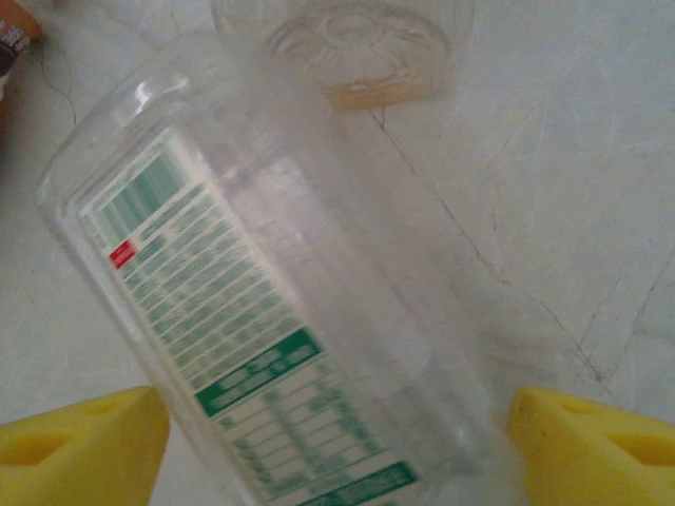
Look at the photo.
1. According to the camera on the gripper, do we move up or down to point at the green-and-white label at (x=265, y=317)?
up
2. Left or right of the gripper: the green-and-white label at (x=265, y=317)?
left
